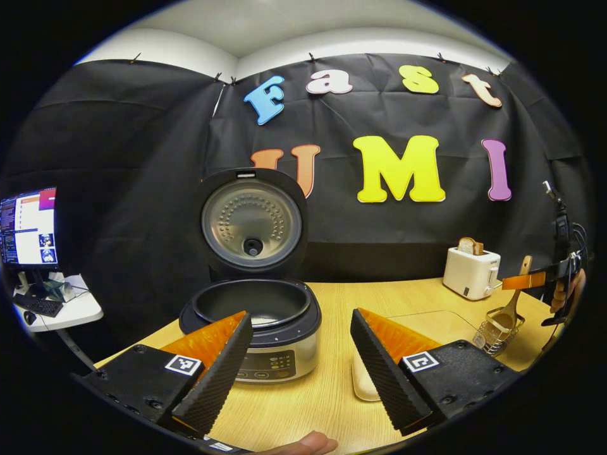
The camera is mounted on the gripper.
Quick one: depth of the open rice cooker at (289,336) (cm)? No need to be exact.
20
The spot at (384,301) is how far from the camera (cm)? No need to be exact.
53
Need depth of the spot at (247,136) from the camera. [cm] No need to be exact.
85
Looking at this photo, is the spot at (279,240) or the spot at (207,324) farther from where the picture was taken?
spot at (279,240)
